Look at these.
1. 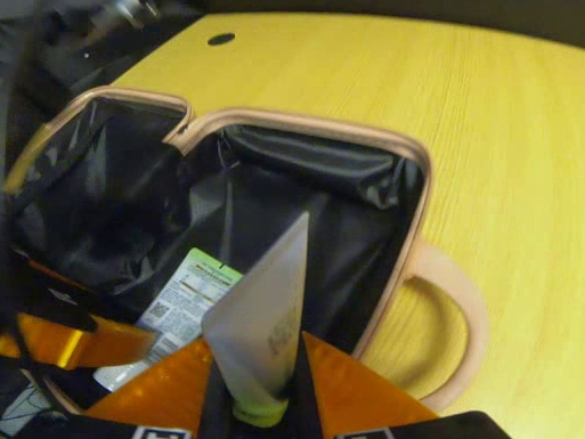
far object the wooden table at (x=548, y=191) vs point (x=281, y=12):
point (x=281, y=12)
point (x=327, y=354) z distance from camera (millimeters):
124
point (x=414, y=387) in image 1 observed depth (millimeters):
211
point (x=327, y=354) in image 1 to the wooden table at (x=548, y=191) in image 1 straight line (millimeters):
301
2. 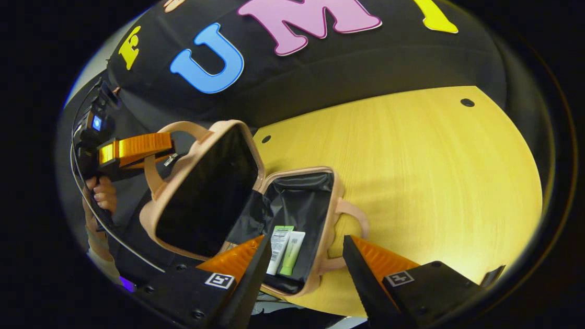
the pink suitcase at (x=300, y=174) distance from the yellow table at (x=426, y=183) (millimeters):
303
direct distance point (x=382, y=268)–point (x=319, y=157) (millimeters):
454
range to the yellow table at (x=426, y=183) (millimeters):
277
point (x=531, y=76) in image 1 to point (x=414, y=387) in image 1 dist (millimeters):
470
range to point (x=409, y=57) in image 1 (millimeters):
463
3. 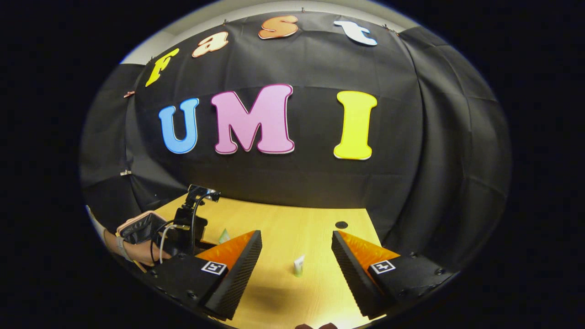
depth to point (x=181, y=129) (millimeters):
583
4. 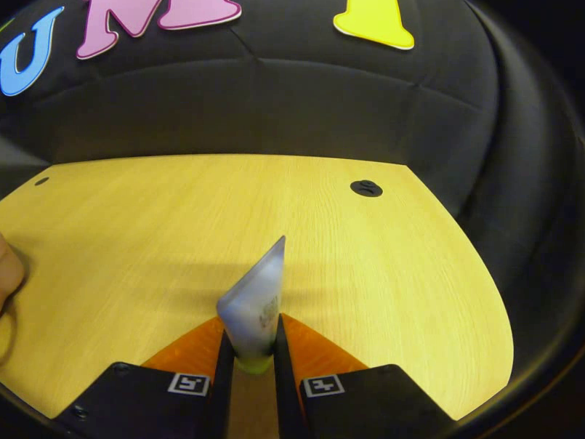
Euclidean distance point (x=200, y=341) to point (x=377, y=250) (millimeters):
228
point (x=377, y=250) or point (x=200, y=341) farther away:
point (x=377, y=250)
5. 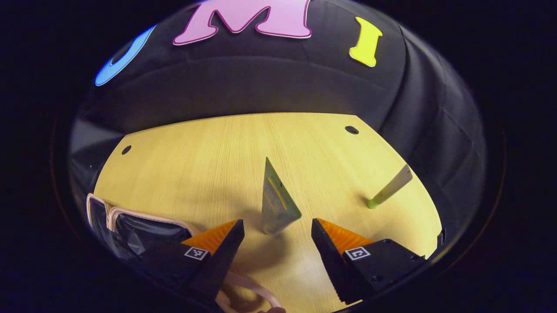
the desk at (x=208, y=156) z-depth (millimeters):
315
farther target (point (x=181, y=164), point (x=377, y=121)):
point (x=377, y=121)
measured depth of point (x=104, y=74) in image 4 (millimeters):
272
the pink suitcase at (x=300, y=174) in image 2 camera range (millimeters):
414
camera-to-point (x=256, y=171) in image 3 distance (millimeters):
640
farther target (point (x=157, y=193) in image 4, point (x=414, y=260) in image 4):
point (x=157, y=193) in image 4
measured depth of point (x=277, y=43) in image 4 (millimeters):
298
